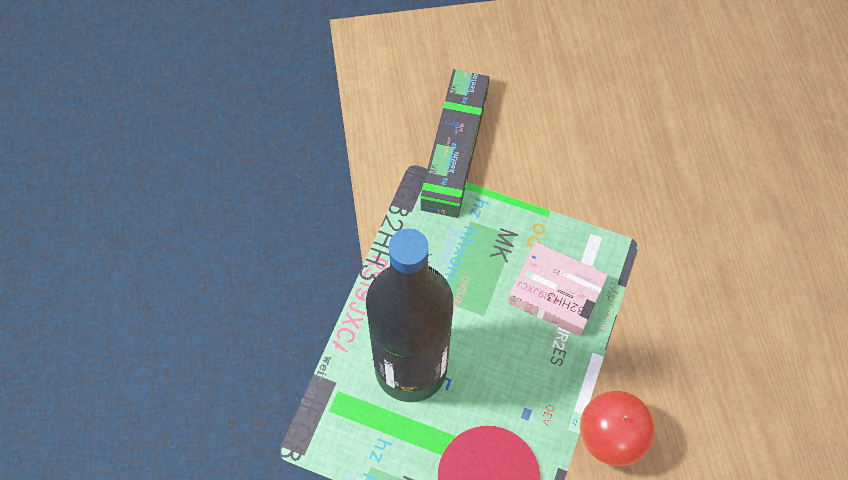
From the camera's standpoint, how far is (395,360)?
833 millimetres

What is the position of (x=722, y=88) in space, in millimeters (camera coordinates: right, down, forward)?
(360, -183, 1119)

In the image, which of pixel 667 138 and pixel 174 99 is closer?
pixel 667 138

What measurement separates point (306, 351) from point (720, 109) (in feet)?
2.811

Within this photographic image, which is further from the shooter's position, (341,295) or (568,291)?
(341,295)

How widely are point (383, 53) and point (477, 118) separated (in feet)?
0.542

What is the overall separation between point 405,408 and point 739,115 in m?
0.530

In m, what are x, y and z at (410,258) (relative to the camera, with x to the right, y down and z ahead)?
(-0.010, 0.014, 0.692)

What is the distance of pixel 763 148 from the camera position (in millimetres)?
1084

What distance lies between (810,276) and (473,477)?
433mm

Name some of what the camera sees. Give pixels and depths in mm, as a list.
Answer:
- bottle [410, 320]: 765 mm

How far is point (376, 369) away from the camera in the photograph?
0.919 metres

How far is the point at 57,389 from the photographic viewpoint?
1.616 meters

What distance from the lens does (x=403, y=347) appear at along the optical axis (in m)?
0.794

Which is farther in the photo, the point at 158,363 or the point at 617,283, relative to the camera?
the point at 158,363

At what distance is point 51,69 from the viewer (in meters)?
1.900

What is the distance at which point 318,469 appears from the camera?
92.3cm

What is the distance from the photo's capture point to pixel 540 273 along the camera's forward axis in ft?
3.236
